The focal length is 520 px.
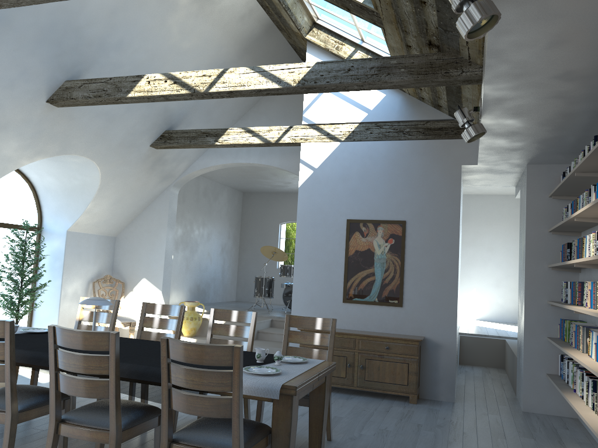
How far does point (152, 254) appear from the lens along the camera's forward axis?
29.0 ft

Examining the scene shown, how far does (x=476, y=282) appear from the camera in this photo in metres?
12.0

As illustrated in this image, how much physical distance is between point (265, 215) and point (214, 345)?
37.1 feet

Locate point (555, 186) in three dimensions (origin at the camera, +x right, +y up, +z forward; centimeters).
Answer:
(290, 42, 584)

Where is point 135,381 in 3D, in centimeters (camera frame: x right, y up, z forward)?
(-102, -99, 323)

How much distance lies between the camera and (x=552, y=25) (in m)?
2.74

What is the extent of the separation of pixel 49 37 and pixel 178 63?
1.76 meters

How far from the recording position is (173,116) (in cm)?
740

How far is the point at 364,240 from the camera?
6.45m

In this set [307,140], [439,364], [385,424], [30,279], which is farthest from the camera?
[30,279]

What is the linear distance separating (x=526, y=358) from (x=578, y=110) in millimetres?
2952

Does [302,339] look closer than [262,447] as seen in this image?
No

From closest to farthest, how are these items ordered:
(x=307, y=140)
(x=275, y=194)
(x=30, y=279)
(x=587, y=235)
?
(x=587, y=235) → (x=307, y=140) → (x=30, y=279) → (x=275, y=194)

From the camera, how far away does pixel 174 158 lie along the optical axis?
27.3 ft

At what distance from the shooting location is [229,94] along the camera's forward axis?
5.12 metres

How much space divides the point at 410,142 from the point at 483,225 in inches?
257

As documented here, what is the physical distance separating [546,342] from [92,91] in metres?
5.64

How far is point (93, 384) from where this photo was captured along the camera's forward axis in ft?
9.41

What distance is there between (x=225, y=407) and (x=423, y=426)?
2934 millimetres

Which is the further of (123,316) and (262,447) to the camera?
(123,316)

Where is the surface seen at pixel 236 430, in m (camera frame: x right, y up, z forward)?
(-0.31, -1.05, 2.62)

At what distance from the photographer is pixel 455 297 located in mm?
6046
